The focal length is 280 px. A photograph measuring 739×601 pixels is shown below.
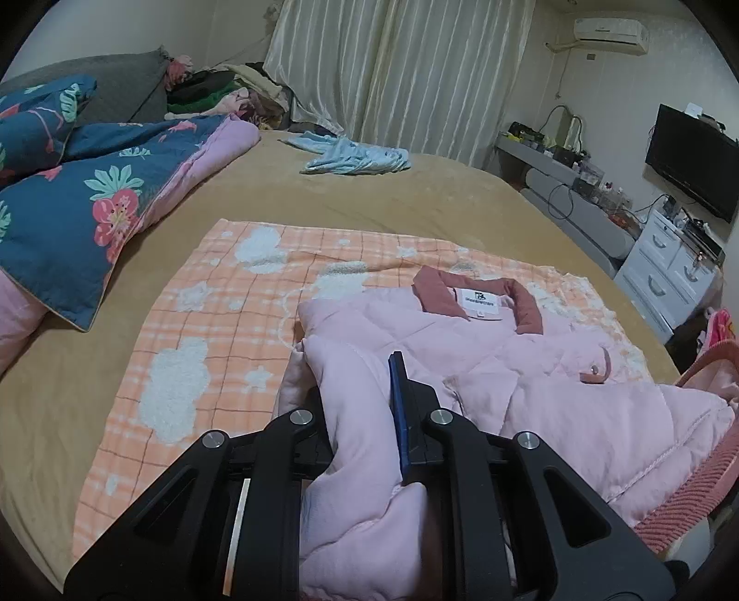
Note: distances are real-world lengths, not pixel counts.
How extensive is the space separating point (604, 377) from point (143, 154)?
0.997 m

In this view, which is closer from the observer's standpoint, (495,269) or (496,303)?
(496,303)

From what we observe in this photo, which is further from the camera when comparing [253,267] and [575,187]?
[575,187]

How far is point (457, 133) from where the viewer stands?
7.564 ft

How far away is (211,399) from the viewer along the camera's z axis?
0.879 ft

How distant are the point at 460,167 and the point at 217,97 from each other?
1513 mm

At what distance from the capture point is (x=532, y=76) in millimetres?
1886

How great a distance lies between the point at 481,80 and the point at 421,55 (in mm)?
604

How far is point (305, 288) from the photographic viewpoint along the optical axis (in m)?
0.436

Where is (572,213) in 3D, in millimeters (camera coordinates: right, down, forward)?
(1373, -548, 1505)

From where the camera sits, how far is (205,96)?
1.185 metres

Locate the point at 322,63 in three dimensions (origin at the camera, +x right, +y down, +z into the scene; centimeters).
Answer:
(-39.5, -194.1, 178.5)

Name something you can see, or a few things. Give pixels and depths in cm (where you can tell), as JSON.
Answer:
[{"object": "tan bed cover", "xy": [416, 199], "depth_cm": 83.3}, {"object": "dusty-red collar", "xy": [528, 309], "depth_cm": 44.0}, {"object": "pink quilted jacket", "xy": [531, 370]}, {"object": "light blue garment", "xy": [356, 160], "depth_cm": 93.0}, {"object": "orange checked blanket", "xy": [194, 352], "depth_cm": 30.9}, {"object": "blue floral quilt", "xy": [79, 208]}]

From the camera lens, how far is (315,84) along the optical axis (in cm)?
191.2

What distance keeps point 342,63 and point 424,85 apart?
2.445ft

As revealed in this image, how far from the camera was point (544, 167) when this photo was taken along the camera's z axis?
5.837ft

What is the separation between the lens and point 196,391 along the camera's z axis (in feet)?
0.883

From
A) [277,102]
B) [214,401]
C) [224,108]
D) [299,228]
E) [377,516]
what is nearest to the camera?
[377,516]
